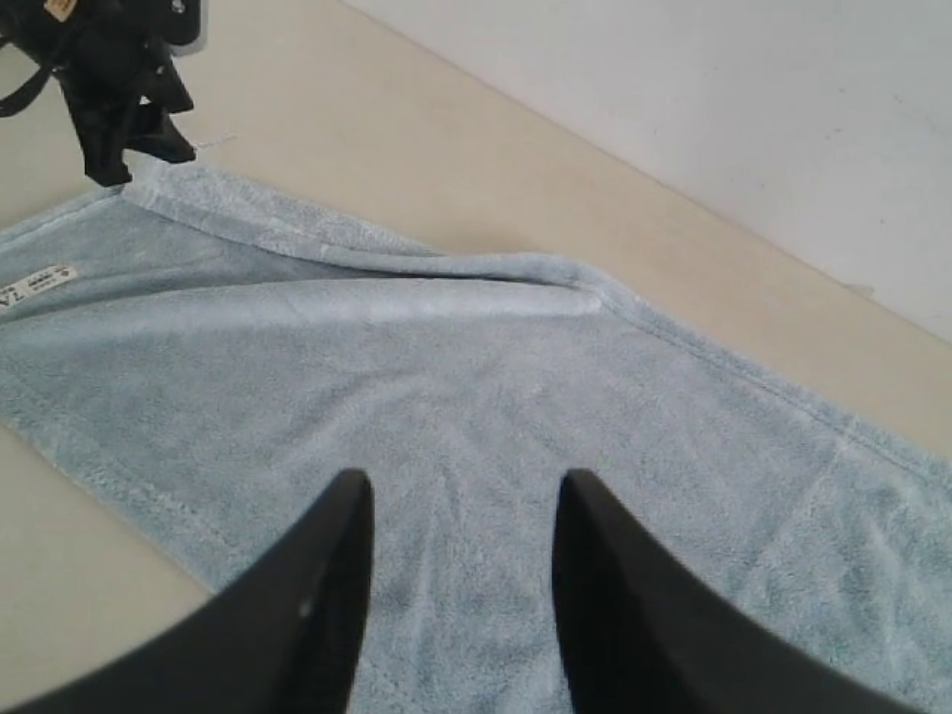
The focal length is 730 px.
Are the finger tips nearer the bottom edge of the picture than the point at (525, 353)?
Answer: Yes.
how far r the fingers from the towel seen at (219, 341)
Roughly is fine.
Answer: 42cm.
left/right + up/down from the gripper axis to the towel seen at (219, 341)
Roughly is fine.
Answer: Left 17cm, down 11cm.
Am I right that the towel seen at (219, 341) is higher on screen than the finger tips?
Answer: Yes.
